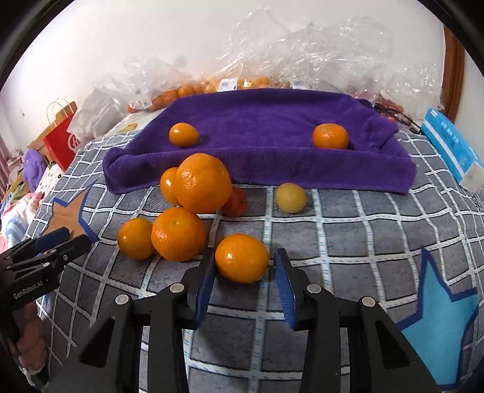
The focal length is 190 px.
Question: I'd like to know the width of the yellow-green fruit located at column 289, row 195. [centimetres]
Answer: 2.5 cm

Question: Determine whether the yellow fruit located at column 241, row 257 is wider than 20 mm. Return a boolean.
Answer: True

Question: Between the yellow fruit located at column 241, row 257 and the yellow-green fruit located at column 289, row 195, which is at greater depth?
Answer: The yellow-green fruit

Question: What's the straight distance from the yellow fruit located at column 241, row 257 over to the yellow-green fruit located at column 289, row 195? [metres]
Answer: 0.065 m

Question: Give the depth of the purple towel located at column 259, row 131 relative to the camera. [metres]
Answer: 0.235 m

